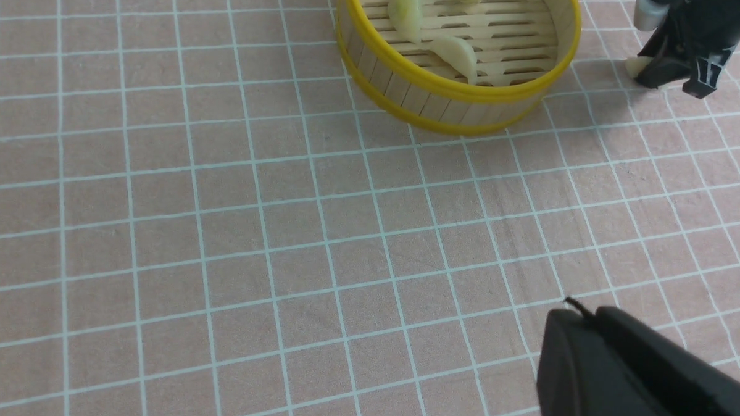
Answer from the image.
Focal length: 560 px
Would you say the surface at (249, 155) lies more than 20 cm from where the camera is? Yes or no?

yes

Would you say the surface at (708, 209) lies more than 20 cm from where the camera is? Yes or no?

yes

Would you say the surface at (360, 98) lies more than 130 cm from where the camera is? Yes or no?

no

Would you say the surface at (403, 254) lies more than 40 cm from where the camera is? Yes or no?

yes

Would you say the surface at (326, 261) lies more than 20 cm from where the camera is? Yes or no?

yes

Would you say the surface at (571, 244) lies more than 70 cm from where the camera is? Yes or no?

no

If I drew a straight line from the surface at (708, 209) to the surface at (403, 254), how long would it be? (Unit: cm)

approx. 33.2 cm

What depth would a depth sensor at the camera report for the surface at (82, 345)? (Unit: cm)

approx. 39.6 cm

